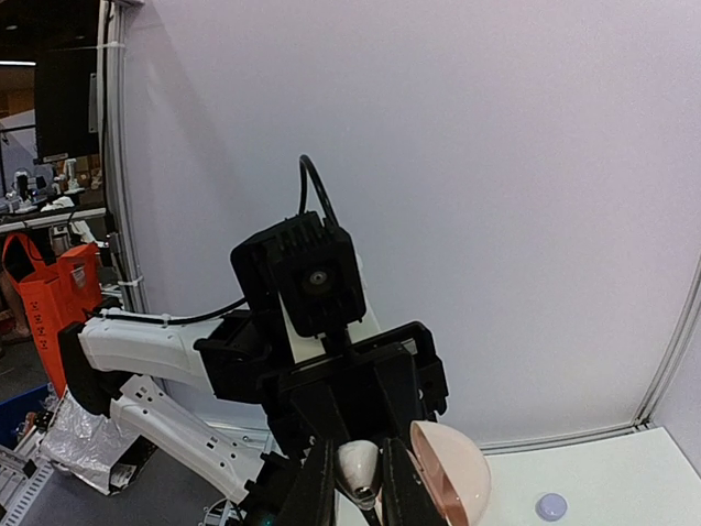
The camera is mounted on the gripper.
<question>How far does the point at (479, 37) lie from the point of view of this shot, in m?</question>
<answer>0.401m</answer>
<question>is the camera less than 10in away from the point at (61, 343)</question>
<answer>no</answer>
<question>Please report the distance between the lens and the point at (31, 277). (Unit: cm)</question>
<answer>51.0cm</answer>
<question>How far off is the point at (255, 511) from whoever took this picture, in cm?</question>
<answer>36.3cm</answer>
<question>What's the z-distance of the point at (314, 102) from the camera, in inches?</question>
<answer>17.5in</answer>
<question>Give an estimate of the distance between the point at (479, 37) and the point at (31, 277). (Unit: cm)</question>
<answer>81.4cm</answer>
